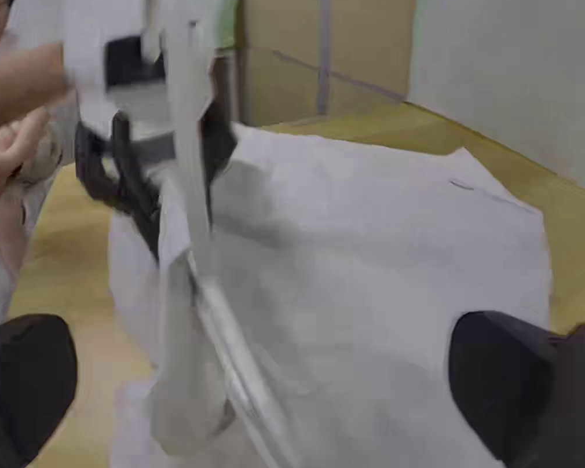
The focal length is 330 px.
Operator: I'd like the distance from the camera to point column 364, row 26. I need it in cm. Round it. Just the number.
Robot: 77
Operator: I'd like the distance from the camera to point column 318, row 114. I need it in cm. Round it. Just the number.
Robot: 116
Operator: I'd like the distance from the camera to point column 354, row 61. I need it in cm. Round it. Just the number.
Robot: 87
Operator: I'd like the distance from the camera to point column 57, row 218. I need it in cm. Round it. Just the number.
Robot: 40
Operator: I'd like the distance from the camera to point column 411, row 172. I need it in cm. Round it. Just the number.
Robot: 44
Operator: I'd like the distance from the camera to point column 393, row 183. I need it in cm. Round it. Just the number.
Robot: 42
